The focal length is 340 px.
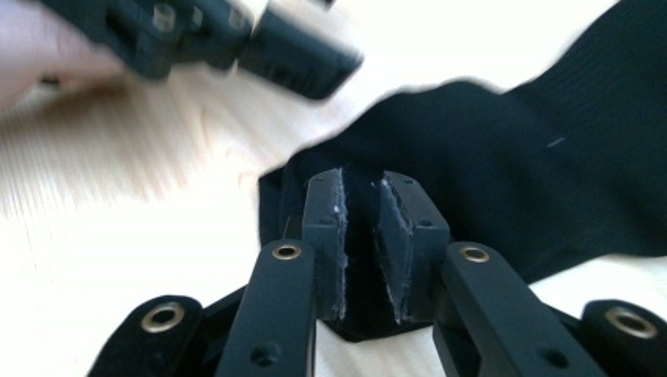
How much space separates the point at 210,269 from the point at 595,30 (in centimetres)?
21.9

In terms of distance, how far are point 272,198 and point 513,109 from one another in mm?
120

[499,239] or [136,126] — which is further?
[136,126]

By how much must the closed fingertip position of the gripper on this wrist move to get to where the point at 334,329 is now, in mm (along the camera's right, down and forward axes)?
(-8, 36, -10)

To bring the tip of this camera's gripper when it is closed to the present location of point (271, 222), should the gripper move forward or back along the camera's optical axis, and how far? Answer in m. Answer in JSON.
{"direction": "forward", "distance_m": 0.021}

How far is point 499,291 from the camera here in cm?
6.2

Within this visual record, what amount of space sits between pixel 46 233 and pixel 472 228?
0.181 meters

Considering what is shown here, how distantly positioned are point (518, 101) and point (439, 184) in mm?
69

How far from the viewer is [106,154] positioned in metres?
0.171

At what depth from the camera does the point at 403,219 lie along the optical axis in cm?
8.3

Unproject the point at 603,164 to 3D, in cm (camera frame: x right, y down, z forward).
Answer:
(11.1, -1.0, 13.9)

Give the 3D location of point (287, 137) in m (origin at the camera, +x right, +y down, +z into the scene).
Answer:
(-0.023, -0.025, 0.169)

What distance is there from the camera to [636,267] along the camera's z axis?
0.116 m

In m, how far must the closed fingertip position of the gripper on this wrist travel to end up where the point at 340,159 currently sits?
0.032

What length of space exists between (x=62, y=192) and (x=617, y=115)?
0.260 metres

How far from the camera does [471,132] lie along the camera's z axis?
0.152 m

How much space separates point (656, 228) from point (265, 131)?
6.29 inches

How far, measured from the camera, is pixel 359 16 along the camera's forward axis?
0.212 metres

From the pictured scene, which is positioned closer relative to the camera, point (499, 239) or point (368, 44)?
point (499, 239)

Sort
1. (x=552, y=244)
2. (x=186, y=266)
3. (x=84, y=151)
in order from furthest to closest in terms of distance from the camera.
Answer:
1. (x=84, y=151)
2. (x=186, y=266)
3. (x=552, y=244)

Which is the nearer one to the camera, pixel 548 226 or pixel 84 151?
pixel 548 226

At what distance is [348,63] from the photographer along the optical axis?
0.122 meters

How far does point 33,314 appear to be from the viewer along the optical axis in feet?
0.439

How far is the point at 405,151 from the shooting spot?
5.61 inches

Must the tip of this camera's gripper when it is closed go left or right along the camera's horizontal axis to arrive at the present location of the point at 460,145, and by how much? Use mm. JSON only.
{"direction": "right", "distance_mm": 46}

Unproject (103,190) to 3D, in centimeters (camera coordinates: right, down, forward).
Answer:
(-10.8, 0.1, 16.0)

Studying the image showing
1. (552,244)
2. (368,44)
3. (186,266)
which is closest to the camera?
(552,244)
